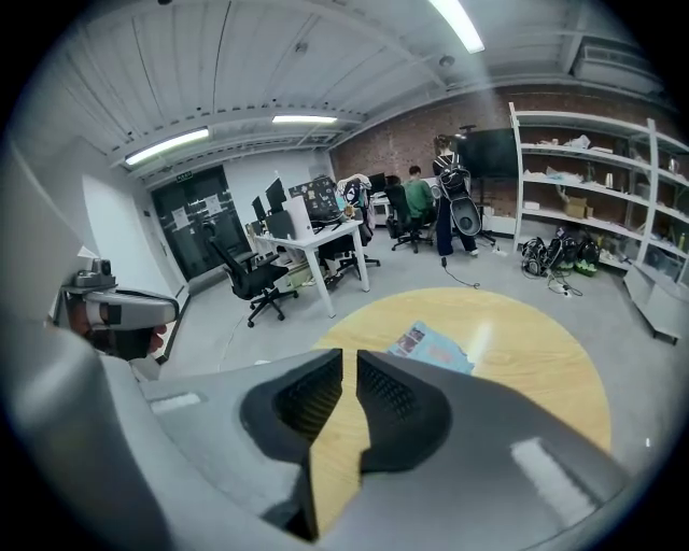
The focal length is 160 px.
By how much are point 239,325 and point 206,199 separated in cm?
336.2

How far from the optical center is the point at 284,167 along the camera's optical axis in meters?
3.789

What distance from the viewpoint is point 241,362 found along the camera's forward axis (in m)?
1.164

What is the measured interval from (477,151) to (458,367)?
2874mm

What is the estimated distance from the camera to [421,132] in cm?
241.2

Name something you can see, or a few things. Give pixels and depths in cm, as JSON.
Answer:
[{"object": "packet", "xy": [432, 345], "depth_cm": 27.5}]

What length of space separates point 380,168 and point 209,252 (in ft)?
15.063

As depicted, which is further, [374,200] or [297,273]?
[374,200]

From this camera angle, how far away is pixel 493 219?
2.201 metres

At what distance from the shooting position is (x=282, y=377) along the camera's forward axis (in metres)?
0.069

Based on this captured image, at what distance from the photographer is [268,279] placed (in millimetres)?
1510

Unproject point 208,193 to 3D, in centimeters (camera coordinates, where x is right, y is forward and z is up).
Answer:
(-331.4, 290.4, 181.5)

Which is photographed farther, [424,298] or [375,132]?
[375,132]

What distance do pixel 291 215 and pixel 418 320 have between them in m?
1.169

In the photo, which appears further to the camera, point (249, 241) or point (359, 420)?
point (249, 241)

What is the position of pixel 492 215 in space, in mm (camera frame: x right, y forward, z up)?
(2493, 2193, 942)

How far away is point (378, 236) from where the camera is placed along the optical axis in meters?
3.555

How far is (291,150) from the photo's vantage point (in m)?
3.746
